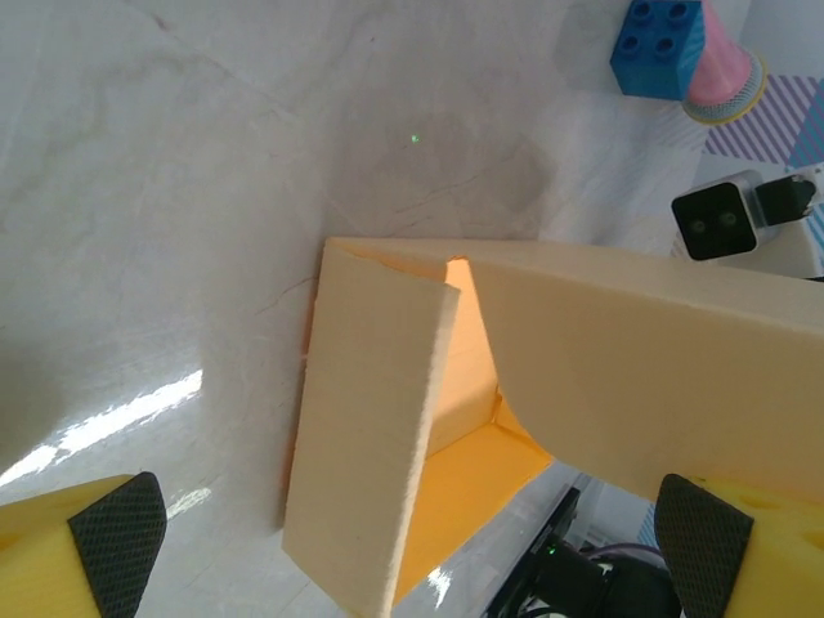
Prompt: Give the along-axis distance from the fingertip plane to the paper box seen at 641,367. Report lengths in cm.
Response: Around 1.4 cm forward.

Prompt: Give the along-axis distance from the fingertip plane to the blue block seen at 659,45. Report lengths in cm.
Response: Around 20.0 cm forward.

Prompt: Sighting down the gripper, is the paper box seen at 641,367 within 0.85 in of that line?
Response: no

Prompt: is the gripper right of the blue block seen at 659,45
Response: no

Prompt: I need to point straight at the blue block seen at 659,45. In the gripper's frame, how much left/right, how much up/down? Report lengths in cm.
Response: Go 12.0 cm right and 8.1 cm up.

